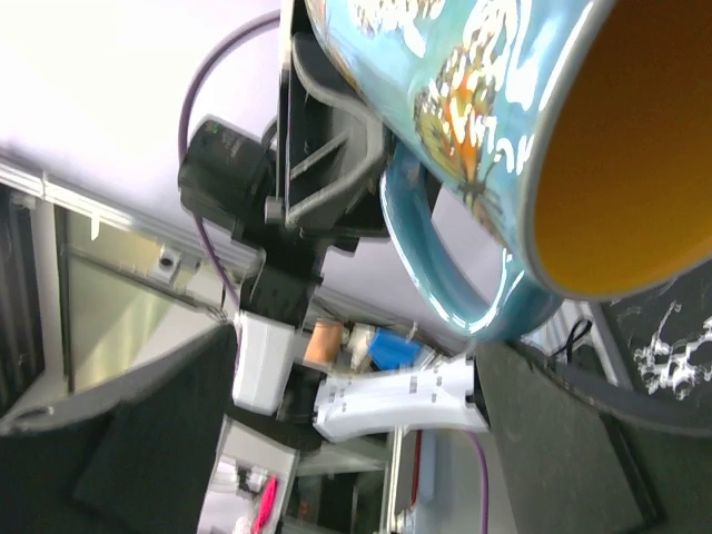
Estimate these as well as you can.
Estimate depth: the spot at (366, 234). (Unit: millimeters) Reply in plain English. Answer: From the lens, the spot at (366, 234) is about 224 mm away.
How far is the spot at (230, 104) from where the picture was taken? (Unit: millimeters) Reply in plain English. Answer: The distance between the lens and the spot at (230, 104) is 608 mm.
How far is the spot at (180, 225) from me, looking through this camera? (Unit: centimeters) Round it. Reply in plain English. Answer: In camera coordinates, the spot at (180, 225) has a depth of 76 cm.
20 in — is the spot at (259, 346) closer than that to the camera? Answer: yep
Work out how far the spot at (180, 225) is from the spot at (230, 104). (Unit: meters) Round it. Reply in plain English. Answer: Going straight from the spot at (180, 225) to the spot at (230, 104) covers 0.25 m.
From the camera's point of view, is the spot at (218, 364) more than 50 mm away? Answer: yep
